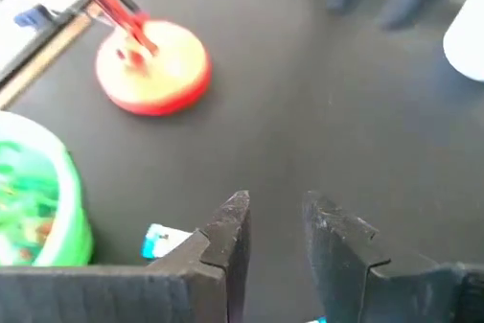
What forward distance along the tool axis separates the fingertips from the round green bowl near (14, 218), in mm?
135

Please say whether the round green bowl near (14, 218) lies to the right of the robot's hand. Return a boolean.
false

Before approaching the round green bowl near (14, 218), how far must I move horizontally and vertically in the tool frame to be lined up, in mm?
218 to the left; 90 down

